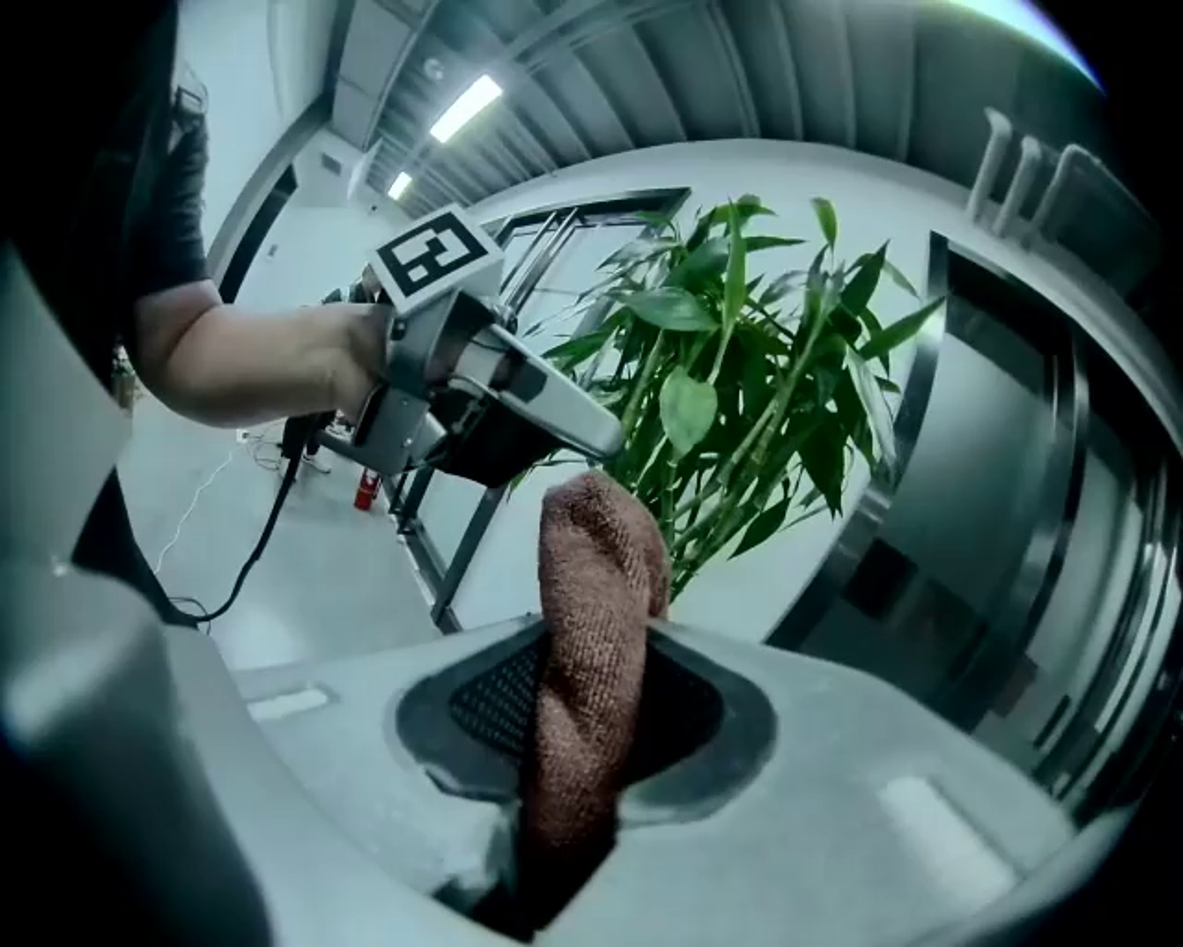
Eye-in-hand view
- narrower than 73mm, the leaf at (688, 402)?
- Yes.
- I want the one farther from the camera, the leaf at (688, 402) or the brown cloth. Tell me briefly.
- The leaf, I'd say.
